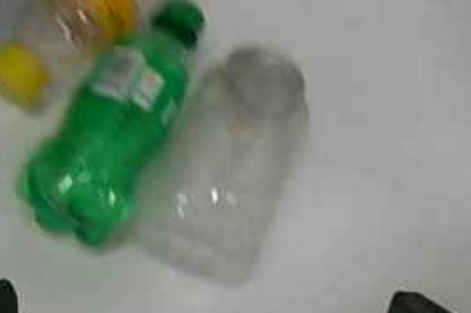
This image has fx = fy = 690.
Suppose a hand passes sideways just in front of the lens, blocking the green cap located at x=181, y=20 earlier than the green bottle located at x=83, y=173. From which side, right or left, did it enter?
A. right B. left
Answer: A
Suppose the robot spins its wrist half a turn around the camera's viewing axis. Would the green cap located at x=181, y=20 then appear right or left of the green bottle located at x=83, y=173?
A. left B. right
Answer: A
